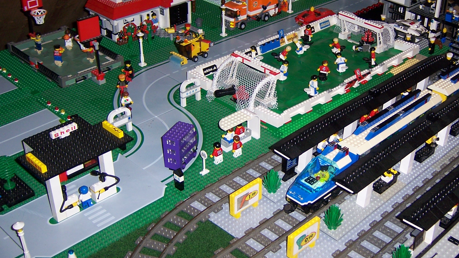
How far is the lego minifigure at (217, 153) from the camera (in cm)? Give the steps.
Opposite edges: (216, 141), (216, 164)
Physical size: about 4.1 cm
Size in pixels = 164 - 141 = 23 px
Focal length: about 610 px
Distance from the camera = focal length * physical size / size in pixels = 610 * 4.1 / 23 = 108.7 cm
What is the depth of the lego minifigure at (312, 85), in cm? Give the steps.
Opposite edges: (313, 74), (312, 96)
Physical size: about 4.7 cm
Size in pixels = sqrt((313 - 312)^2 + (96 - 74)^2) = 22 px
Distance from the camera = focal length * physical size / size in pixels = 610 * 4.7 / 22 = 130.3 cm
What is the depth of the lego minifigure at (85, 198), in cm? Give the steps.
Opposite edges: (82, 185), (87, 207)
Physical size: about 3.7 cm
Size in pixels = sqrt((87 - 82)^2 + (207 - 185)^2) = 23 px
Distance from the camera = focal length * physical size / size in pixels = 610 * 3.7 / 23 = 98.1 cm
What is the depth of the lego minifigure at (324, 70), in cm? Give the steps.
Opposite edges: (323, 60), (325, 80)
Physical size: about 4.7 cm
Size in pixels = sqrt((325 - 323)^2 + (80 - 60)^2) = 20 px
Distance from the camera = focal length * physical size / size in pixels = 610 * 4.7 / 20 = 143.3 cm
